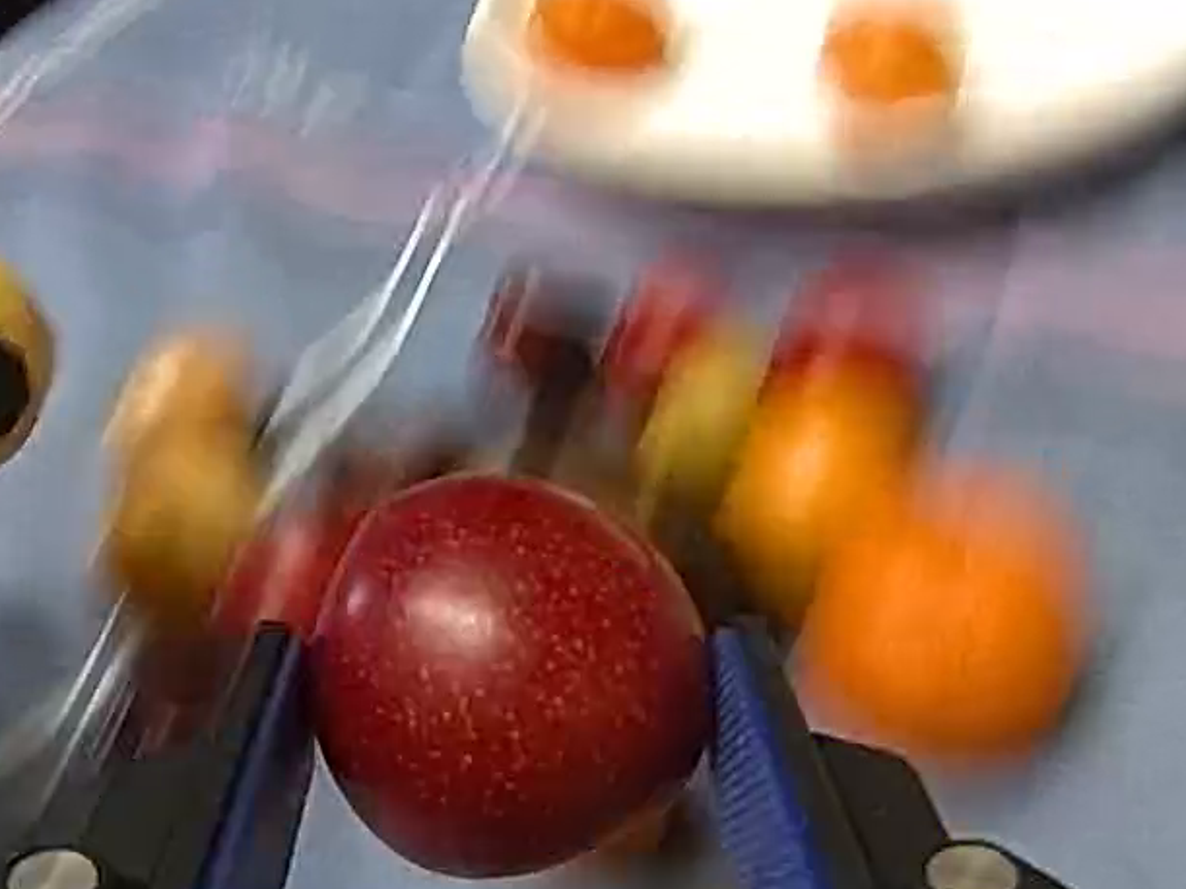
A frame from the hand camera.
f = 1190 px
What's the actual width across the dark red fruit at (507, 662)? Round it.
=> 4 centimeters
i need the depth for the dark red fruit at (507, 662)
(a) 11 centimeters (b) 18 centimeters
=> (a) 11 centimeters
